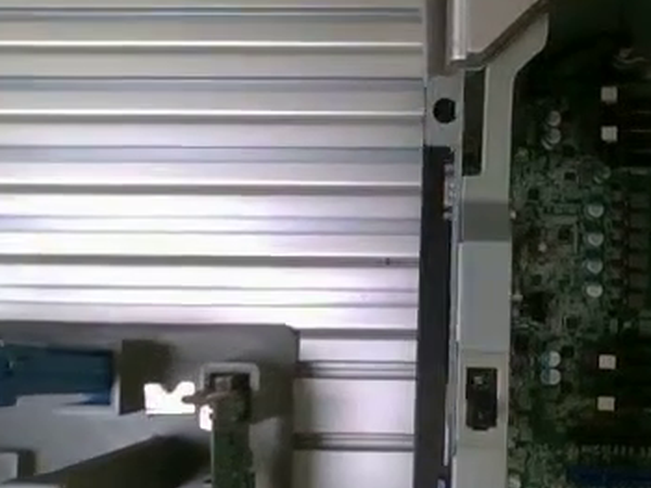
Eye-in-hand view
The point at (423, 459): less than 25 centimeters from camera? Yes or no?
no
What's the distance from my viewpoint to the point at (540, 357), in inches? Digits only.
14.4
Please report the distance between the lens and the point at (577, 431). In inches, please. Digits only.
14.1
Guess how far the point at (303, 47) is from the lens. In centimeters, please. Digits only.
42.7
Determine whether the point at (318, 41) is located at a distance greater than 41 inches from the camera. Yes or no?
no
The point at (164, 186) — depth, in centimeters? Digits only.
42.7
